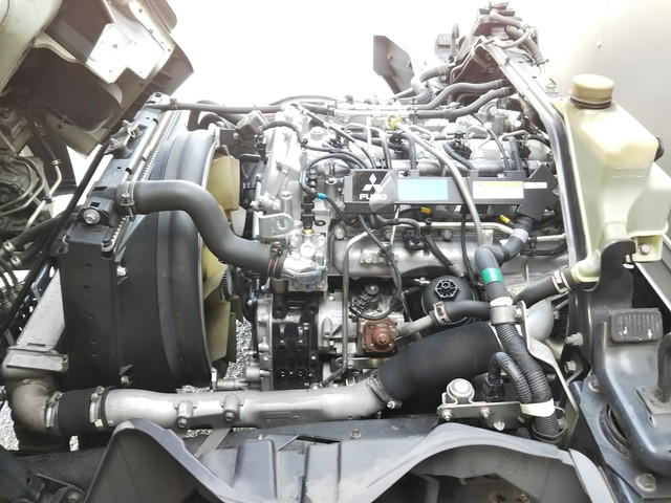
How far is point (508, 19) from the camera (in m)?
1.332
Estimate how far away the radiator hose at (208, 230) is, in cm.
95.0
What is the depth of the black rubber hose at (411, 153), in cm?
96.0
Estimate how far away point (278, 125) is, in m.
1.012
